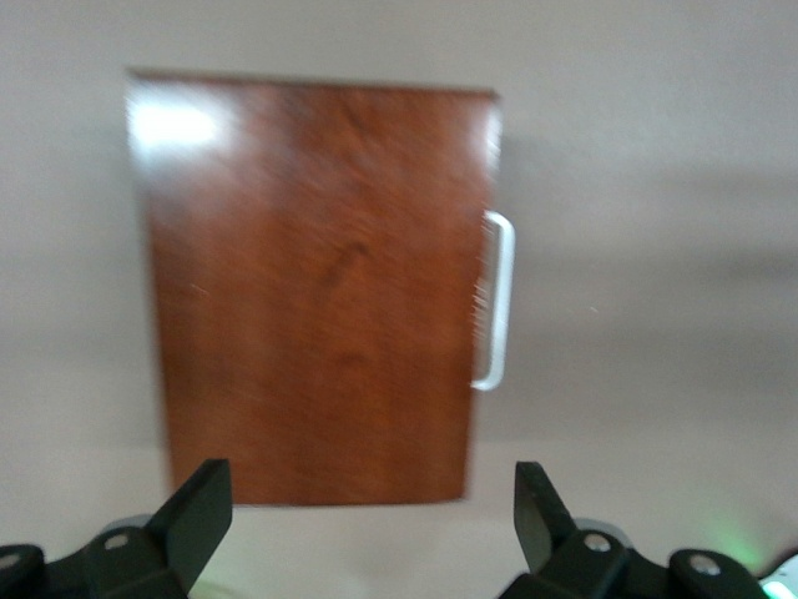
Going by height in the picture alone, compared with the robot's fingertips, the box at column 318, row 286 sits higher.
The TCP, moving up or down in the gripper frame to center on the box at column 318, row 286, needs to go 6 centimetres up.
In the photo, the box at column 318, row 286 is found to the left of the gripper.
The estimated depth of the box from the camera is 37 centimetres.
